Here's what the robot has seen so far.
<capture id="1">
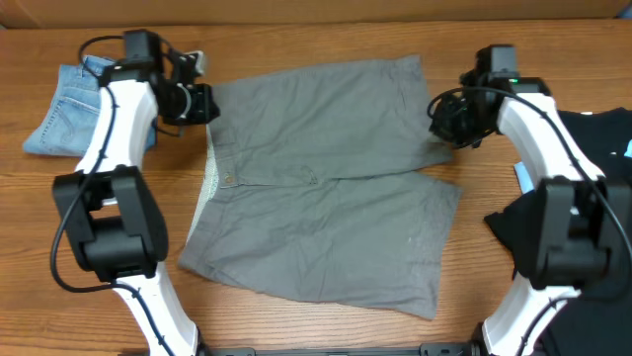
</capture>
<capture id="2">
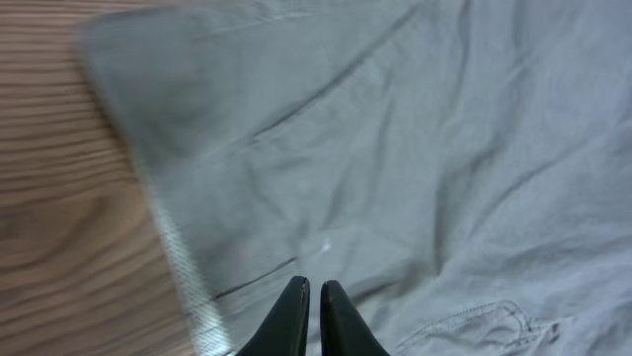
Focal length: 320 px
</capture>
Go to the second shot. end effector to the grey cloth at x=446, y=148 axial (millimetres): 143
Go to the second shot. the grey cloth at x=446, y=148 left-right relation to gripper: right
